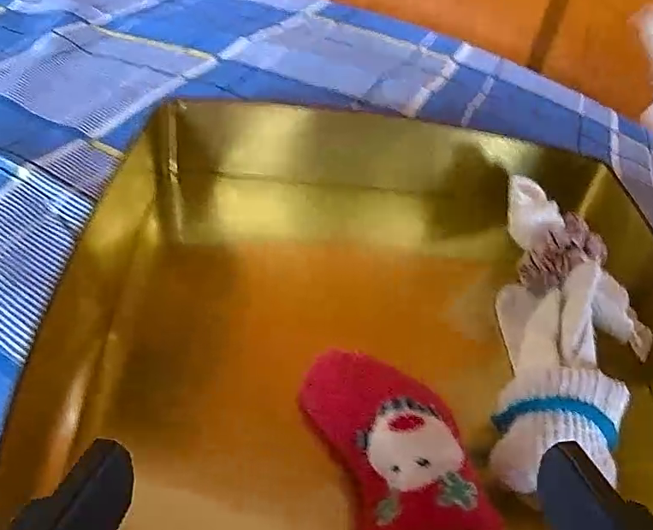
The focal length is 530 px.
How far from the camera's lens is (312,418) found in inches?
7.82

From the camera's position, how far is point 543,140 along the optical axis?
40.6cm

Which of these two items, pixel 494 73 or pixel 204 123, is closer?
pixel 204 123

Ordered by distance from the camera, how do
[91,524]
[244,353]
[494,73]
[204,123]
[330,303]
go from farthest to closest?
[494,73] → [204,123] → [330,303] → [244,353] → [91,524]

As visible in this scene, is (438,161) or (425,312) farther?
(438,161)

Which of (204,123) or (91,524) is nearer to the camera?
(91,524)

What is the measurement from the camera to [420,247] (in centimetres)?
28.6

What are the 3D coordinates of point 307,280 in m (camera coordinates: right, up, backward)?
(-0.009, -0.008, -0.258)

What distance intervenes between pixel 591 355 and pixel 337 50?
37.4 cm

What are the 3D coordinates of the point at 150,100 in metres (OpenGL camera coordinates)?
(-0.133, 0.125, -0.368)

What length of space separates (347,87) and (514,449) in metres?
0.322

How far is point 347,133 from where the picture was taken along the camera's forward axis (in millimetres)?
294

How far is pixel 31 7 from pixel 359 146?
19.46 inches

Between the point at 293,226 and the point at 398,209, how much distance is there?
6.5cm

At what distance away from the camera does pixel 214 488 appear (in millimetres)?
180

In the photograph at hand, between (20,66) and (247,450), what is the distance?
40.5 centimetres

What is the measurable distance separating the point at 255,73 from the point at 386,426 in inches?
13.24

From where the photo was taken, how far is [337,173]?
0.310 metres

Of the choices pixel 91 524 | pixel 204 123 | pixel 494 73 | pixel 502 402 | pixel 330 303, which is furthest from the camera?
pixel 494 73

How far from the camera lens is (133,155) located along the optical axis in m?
0.239

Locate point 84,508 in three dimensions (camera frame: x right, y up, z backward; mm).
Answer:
(-44, -43, -80)

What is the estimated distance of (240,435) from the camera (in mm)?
196

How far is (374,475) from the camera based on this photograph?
0.167 metres
